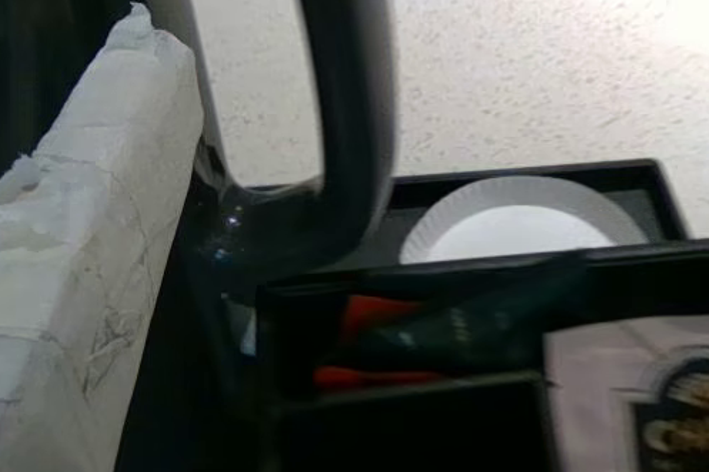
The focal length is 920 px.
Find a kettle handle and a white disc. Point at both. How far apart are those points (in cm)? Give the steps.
Kettle handle: pixel (335, 40), depth ≈ 21.5 cm
White disc: pixel (514, 226), depth ≈ 40.8 cm
Gap in the image plane ≈ 8.1 cm
Depth gap = 40.8 - 21.5 = 19.3 cm
Total distance = sqrt(gap in the image plane^2 + depth gap^2) = sqrt(8.1^2 + 19.3^2) = 20.9 cm
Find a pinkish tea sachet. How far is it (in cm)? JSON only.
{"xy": [701, 452], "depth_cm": 25.9}
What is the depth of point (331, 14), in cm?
21.1
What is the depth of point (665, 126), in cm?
46.9
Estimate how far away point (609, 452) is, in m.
0.259
